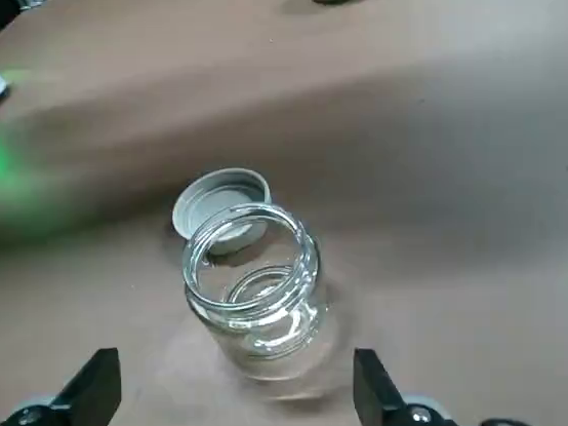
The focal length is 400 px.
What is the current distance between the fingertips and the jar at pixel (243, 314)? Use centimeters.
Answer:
It's 6.7 centimeters.
